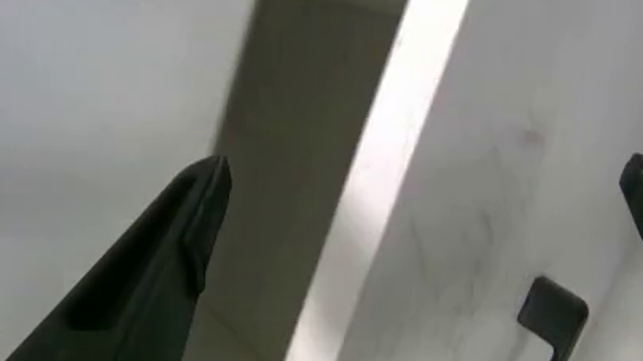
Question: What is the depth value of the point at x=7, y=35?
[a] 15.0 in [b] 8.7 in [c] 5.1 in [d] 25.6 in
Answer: [c]

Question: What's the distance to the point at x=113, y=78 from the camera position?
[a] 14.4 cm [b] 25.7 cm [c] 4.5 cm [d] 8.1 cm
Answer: [a]

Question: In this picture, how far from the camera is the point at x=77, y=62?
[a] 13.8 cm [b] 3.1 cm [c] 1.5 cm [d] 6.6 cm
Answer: [a]

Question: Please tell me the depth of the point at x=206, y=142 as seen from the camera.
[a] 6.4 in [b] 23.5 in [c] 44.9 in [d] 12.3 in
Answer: [a]

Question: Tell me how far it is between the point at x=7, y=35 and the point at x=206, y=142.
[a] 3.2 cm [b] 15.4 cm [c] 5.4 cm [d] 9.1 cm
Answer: [c]

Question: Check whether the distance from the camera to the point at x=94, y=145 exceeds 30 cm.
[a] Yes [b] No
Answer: [b]

